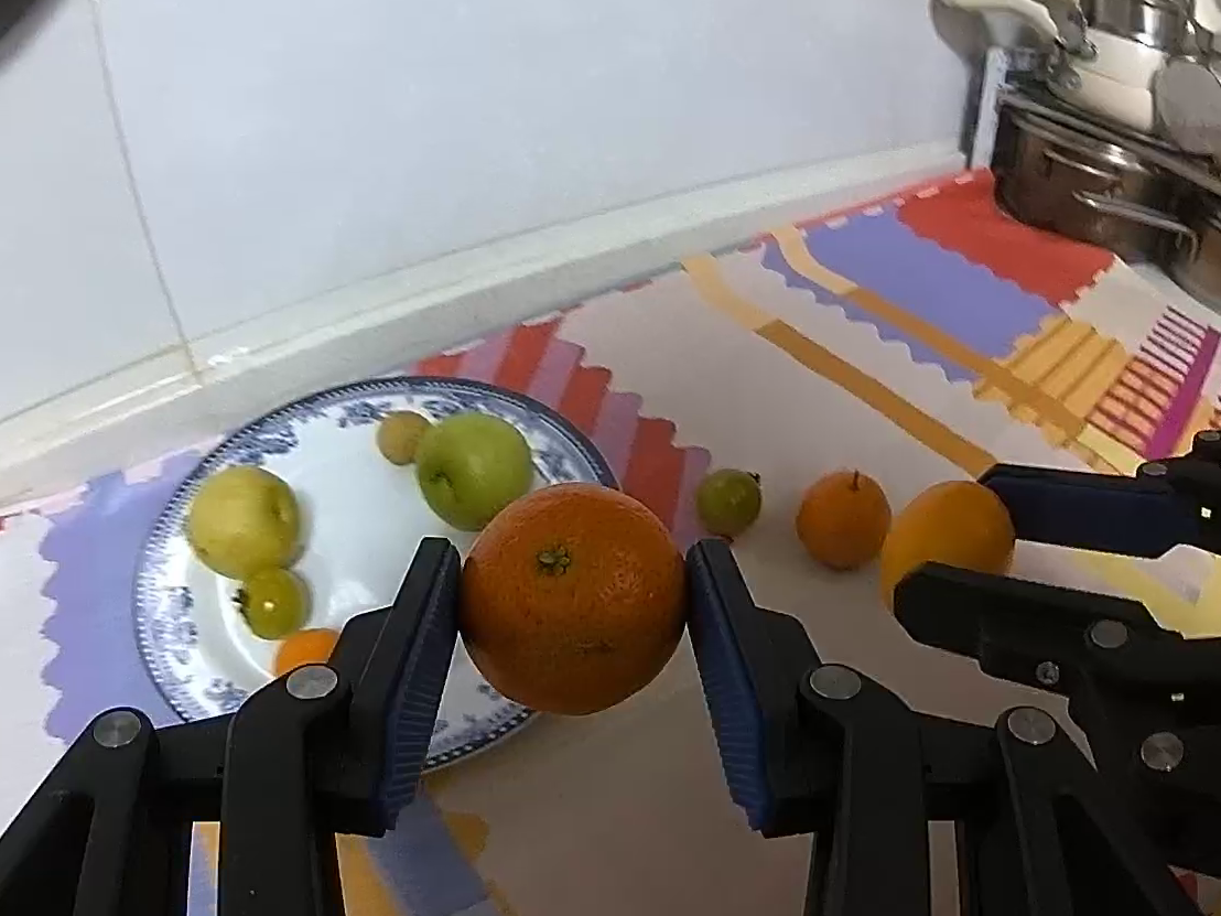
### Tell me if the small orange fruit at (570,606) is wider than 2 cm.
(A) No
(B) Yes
B

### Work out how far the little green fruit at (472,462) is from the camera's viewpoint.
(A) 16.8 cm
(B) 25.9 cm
B

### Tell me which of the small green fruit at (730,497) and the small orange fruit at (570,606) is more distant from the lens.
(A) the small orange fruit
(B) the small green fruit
B

